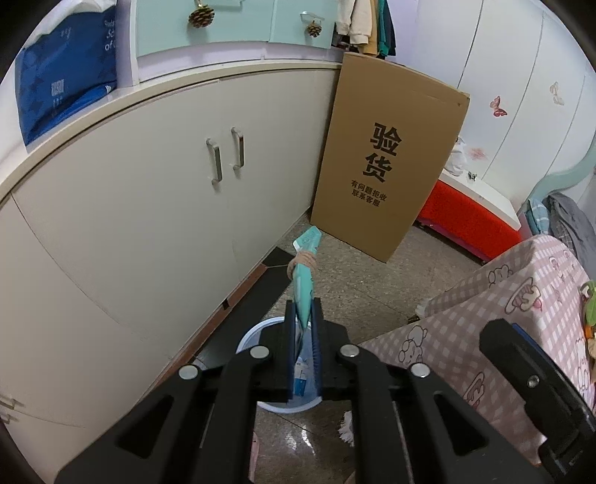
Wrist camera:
Which lies at the greater depth: the pale blue bin or point [139, 192]? the pale blue bin
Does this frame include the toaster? no
Locate a cream cabinet with one point. [149, 209]
From this vantage point, how far off is point [324, 280]? Roughly is fine. about 957mm
